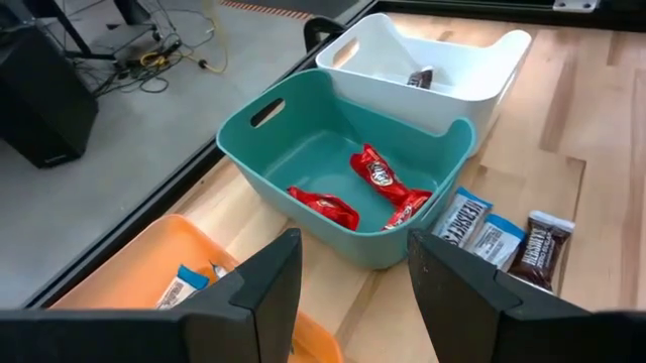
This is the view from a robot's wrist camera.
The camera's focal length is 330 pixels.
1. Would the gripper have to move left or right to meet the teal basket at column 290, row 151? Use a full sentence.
With respect to the fingers, the teal basket at column 290, row 151 is located on the left.
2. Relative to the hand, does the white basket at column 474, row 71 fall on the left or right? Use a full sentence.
To bring the tool in line with the white basket at column 474, row 71, nudge it right.
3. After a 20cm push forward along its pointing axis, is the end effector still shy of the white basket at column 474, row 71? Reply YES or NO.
YES.
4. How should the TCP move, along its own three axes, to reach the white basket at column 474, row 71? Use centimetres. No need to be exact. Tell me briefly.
It's 16cm right, 5cm up and 31cm forward in the gripper's frame.
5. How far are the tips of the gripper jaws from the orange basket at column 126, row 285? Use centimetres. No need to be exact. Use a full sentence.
Right now, the orange basket at column 126, row 285 is 23cm from the gripper tips.
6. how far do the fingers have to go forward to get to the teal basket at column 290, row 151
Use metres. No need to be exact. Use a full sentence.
To be level with the teal basket at column 290, row 151, the gripper must still advance 0.27m.
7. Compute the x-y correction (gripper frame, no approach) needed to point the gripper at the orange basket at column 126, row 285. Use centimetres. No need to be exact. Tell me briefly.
It's 17cm left and 11cm down in the gripper's frame.
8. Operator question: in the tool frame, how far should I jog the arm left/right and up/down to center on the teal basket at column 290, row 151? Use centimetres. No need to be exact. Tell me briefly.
Move the gripper 5cm left and 4cm down.
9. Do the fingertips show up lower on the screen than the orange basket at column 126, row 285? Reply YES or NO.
NO.
